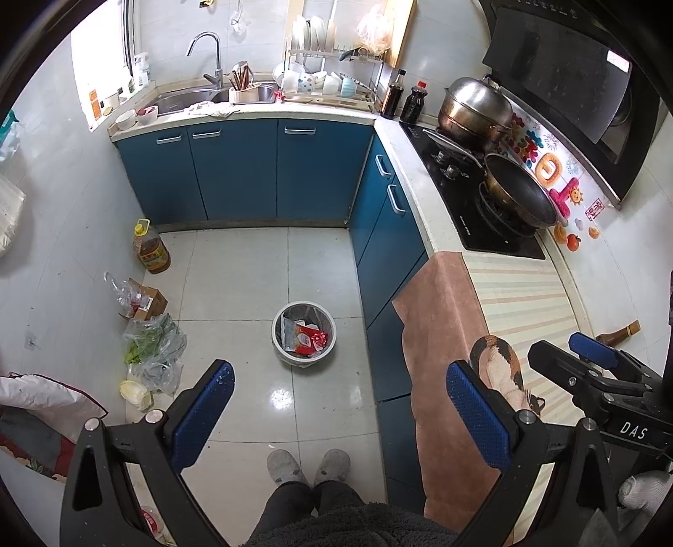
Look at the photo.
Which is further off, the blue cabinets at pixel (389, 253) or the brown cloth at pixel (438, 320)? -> I'd go with the blue cabinets.
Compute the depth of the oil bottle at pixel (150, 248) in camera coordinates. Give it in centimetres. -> The camera is 109.5 centimeters from the oil bottle at pixel (150, 248).
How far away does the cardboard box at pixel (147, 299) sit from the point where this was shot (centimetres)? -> Approximately 99.5 centimeters.
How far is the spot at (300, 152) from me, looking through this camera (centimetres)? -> Roughly 107.1 centimeters from the viewpoint.
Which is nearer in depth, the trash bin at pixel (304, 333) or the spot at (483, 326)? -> The spot at (483, 326) sits closer.
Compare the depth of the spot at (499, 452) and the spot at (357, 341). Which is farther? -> It's the spot at (357, 341).
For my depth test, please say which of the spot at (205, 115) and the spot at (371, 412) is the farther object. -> That would be the spot at (371, 412).
